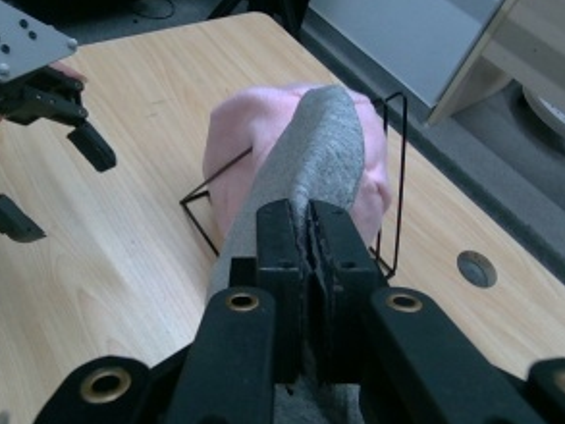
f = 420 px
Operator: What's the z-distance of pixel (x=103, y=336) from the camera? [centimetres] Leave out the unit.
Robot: 35.8
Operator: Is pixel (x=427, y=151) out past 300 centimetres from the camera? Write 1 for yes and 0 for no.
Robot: 0
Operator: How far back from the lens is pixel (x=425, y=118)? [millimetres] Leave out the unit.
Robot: 1620
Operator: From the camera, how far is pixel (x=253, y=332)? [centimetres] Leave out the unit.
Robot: 6.2
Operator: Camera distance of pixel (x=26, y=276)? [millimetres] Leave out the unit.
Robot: 372
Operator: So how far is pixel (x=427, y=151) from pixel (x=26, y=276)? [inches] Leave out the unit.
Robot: 56.1
